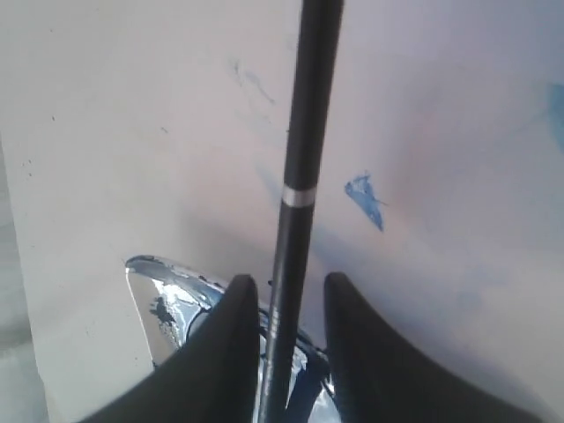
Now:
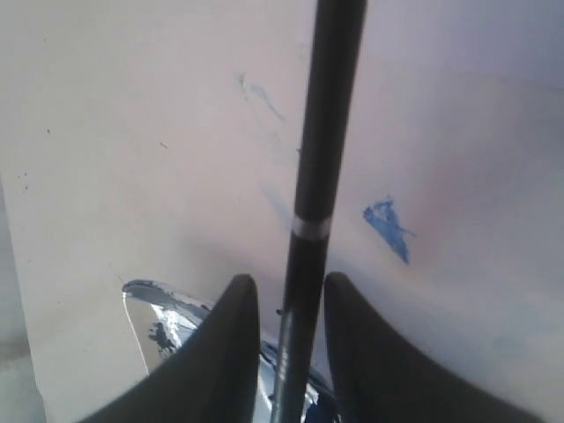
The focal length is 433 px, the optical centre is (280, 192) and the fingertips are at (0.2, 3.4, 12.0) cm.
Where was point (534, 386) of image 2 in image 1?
[489, 337]
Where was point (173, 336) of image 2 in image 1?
[172, 309]
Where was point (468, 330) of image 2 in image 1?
[433, 289]
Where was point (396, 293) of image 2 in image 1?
[372, 258]
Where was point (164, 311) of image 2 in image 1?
[164, 286]
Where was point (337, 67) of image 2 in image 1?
[318, 54]
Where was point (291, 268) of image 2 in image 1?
[280, 238]
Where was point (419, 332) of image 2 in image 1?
[392, 293]
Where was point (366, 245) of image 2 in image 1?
[346, 216]
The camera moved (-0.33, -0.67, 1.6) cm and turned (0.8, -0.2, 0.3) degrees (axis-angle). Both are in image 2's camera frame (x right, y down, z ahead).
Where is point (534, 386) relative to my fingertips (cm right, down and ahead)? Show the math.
In image 1: (489, 337)
Lens distortion: small
With the camera's turn undone = (489, 337) rotated by (-0.8, 0.2, -0.3) degrees = (493, 343)
Shift in y = 343 - 386 = -43 px
Pixels from centre = 343 - 192 = 151 px
Depth = (focal length * move down - pixels from centre * move ahead) / shift = (433 * (-0.67) - 151 * 1.6) / (-43) = (-290.11 - 241.6) / (-43) = -531.71 / (-43) = 12.4 cm
Right of the camera = (x - centre x) * depth / focal length = (534 - 280) * 12.4 / 433 = 7.3 cm
Down from the camera = (y - centre y) * depth / focal length = (386 - 192) * 12.4 / 433 = 5.6 cm
Offset = (right, down, depth) - fingertips = (7.3, 5.6, 12.4) - (0.2, 3.4, 12.0) = (7.1, 2.2, 0.4) cm
Would closing now pinch that exact spot? no
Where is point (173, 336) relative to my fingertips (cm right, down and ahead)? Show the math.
In image 1: (172, 309)
Lens distortion: small
With the camera's turn undone = (172, 309) rotated by (-0.8, 0.2, -0.3) degrees = (174, 316)
Shift in y = 316 - 336 = -20 px
Pixels from centre = 316 - 192 = 124 px
Depth = (focal length * move down - pixels from centre * move ahead) / shift = (433 * (-0.67) - 124 * 1.6) / (-20) = (-290.11 - 198.4) / (-20) = -488.51 / (-20) = 24.4 cm
Right of the camera = (x - centre x) * depth / focal length = (173 - 280) * 24.4 / 433 = -6.0 cm
Down from the camera = (y - centre y) * depth / focal length = (336 - 192) * 24.4 / 433 = 8.1 cm
Offset = (right, down, depth) - fingertips = (-6.0, 8.1, 24.4) - (0.2, 3.4, 12.0) = (-6.2, 4.7, 12.4) cm
Would closing now pinch that exact spot? no
